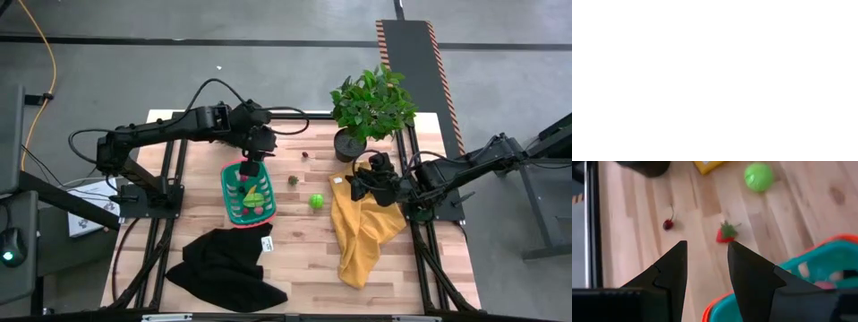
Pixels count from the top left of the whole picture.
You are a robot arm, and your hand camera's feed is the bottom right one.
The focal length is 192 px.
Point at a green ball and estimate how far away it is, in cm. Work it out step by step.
Location: (758, 175)
Edges: (759, 161), (759, 192)
Apparent size = 192 - 161 = 31 px
True size ≈ 5.5 cm
Distance from the camera = focal length * true size / apparent size = 192 * 5.5 / 31 = 34.1 cm
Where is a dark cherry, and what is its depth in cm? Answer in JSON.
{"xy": [667, 224], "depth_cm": 37.6}
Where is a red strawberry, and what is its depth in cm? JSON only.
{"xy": [726, 233], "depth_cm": 32.7}
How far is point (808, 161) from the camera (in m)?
0.352
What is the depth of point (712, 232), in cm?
36.4
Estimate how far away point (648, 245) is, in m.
0.392
